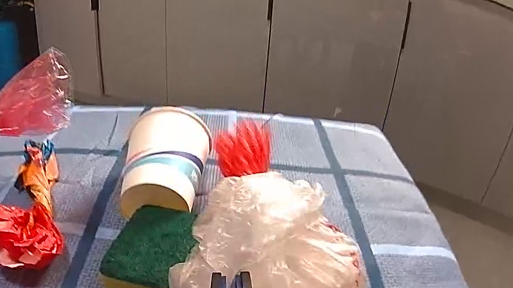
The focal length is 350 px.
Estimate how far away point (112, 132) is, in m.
0.376
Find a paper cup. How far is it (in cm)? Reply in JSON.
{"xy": [168, 142], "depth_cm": 26.1}
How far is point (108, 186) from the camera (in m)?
0.299
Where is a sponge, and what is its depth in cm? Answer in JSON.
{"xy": [155, 240], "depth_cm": 21.7}
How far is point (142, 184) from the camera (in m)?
0.232
